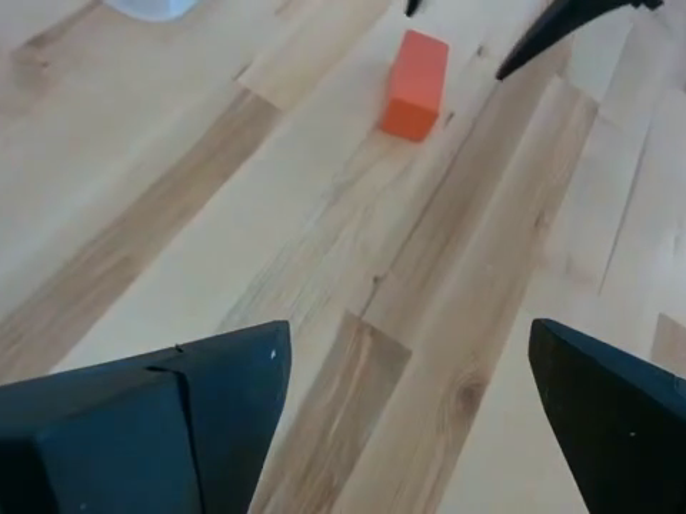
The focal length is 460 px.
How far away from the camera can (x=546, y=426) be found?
237 mm

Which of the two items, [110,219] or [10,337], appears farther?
[110,219]

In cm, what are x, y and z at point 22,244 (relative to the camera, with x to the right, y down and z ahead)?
(-14.5, -0.5, 21.7)

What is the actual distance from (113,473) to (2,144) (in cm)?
24.7

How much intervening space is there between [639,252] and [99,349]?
32.4 cm

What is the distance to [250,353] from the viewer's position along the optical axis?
8.5 centimetres

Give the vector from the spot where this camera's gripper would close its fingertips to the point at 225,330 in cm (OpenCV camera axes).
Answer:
(-7.2, 1.5, 11.3)

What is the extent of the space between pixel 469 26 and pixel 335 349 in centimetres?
27.5

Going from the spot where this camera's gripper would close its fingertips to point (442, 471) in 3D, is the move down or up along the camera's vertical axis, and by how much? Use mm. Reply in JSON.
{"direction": "down", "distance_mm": 83}

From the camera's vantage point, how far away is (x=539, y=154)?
12.40 inches

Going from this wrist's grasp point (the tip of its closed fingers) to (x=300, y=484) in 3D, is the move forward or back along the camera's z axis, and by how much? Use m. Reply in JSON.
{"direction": "forward", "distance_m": 0.094}

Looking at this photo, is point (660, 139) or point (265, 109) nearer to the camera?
point (265, 109)

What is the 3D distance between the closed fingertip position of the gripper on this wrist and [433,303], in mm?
147

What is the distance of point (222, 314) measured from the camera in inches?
8.84

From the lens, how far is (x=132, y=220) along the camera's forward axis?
0.765ft

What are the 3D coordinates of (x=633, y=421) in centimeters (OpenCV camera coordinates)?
(4.5, 2.5, 6.8)

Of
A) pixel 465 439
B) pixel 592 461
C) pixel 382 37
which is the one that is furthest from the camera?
pixel 382 37

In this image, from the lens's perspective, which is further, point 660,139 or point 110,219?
point 660,139

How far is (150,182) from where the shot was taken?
0.799ft

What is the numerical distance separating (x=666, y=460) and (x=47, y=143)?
0.904 feet

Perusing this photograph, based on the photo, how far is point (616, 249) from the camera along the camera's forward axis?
11.69 inches

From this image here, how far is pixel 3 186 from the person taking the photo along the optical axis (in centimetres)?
22.6

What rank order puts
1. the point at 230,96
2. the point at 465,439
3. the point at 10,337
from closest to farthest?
the point at 10,337, the point at 465,439, the point at 230,96

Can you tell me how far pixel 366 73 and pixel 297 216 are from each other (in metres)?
0.12

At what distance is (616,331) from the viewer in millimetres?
271

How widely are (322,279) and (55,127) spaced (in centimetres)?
15.6

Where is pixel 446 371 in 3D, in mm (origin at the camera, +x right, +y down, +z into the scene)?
(54, 60, 237)
